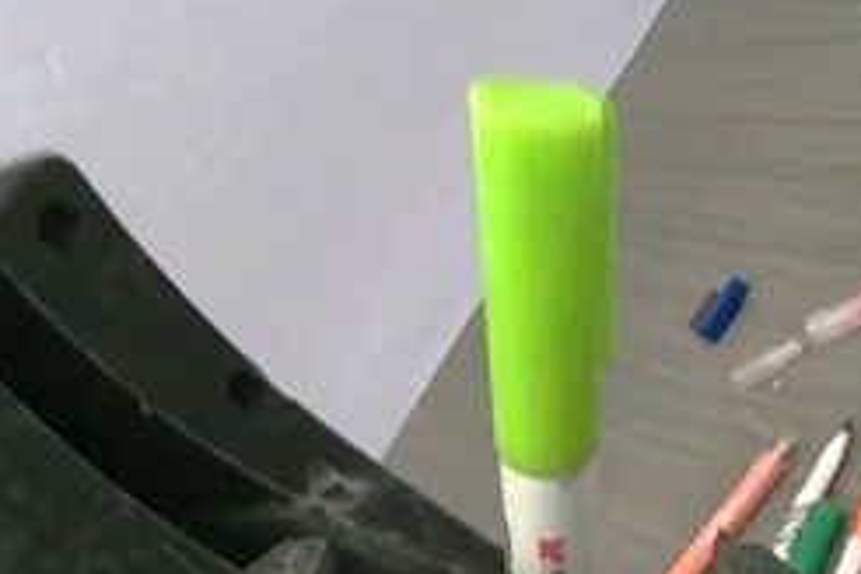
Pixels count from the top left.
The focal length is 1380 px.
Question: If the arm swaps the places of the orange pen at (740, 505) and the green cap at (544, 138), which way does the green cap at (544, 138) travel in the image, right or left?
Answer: Right.

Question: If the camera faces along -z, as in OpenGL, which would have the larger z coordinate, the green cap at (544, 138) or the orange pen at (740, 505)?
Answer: The green cap.

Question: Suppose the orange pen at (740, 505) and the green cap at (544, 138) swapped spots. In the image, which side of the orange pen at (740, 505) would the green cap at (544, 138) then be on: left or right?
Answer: Right.

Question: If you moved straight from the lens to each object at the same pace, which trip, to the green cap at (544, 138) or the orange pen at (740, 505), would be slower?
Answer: The orange pen.

